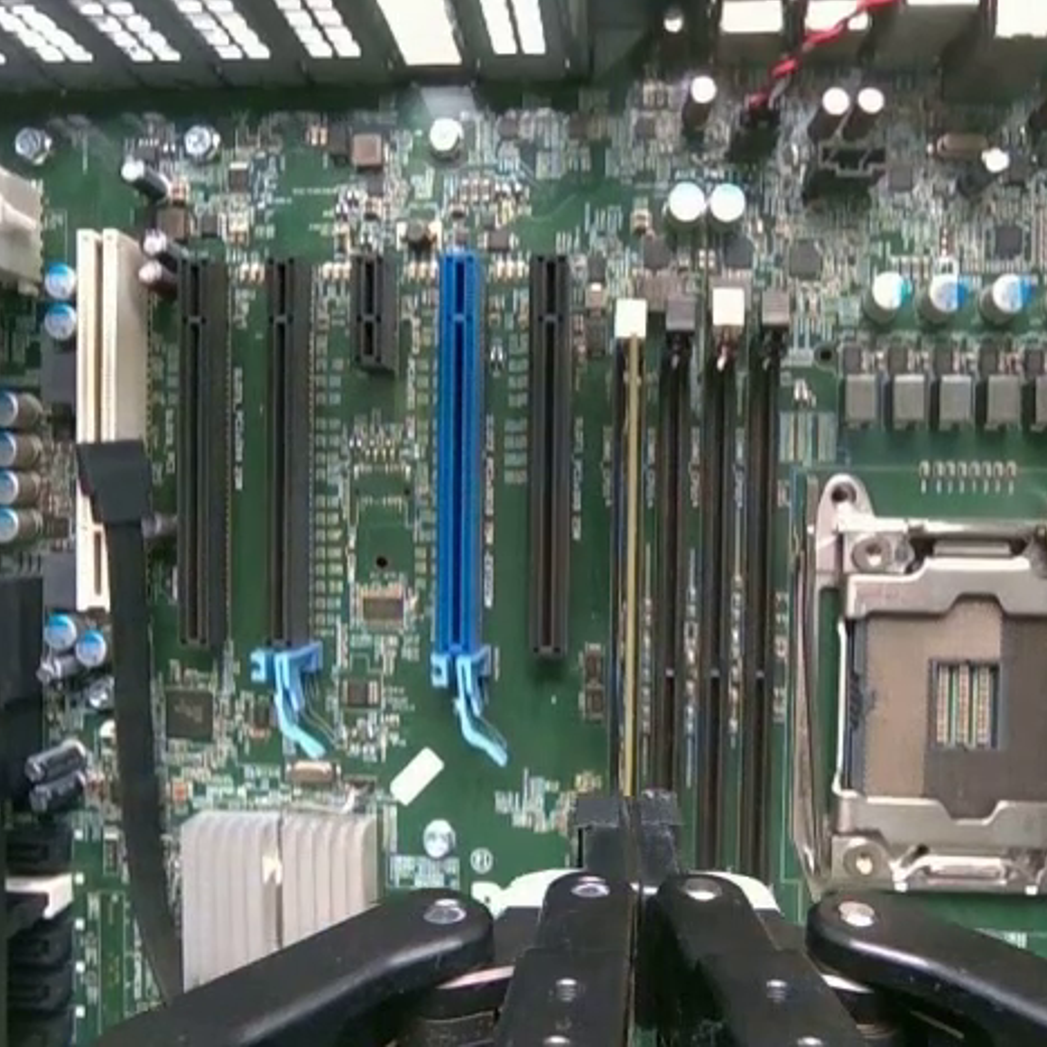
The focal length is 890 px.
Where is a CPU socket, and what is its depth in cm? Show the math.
Location: (965, 711)
Edge pixels: (966, 891), (973, 521)
Size in the image = sqrt((973 - 966)^2 + (891 - 521)^2) = 370 px
Physical size ≈ 8.4 cm
Distance from the camera = focal length * physical size / size in the image = 890 * 8.4 / 370 = 20.2 cm
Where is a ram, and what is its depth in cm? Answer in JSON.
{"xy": [631, 554], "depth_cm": 17.4}
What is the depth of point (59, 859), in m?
0.21
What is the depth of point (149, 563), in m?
0.21
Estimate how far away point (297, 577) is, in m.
0.21
